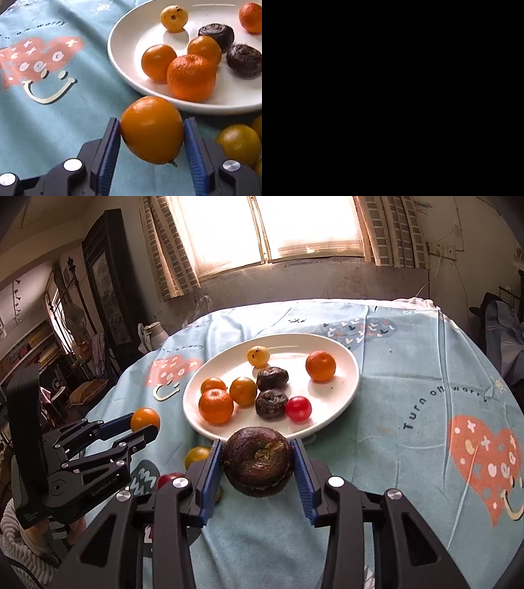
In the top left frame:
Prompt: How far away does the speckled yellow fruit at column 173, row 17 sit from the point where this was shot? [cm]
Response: 30.3 cm

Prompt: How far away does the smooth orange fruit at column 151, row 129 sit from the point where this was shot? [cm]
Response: 11.0 cm

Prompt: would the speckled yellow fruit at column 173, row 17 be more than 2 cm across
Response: yes

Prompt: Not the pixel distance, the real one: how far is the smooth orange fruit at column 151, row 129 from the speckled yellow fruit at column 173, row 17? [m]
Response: 0.218 m

